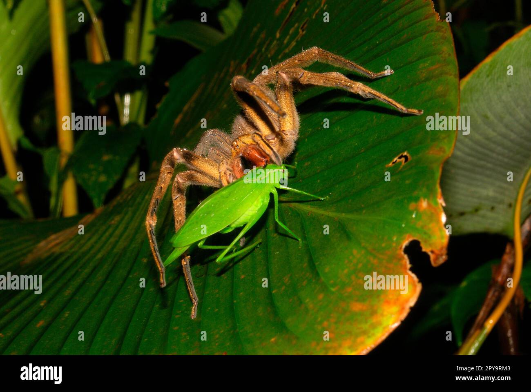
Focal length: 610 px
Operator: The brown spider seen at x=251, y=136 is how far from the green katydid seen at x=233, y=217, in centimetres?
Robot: That's roughly 4.6 centimetres.
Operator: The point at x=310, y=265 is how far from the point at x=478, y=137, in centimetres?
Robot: That's roughly 9.4 centimetres.
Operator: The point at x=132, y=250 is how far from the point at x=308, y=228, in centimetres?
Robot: That's roughly 7.5 centimetres.
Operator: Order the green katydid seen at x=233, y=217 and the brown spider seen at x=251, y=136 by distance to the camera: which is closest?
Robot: Should be the green katydid.
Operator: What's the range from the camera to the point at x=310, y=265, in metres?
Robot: 0.183 metres, roughly.
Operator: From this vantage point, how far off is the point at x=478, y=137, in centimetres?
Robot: Looks like 23.2 centimetres.
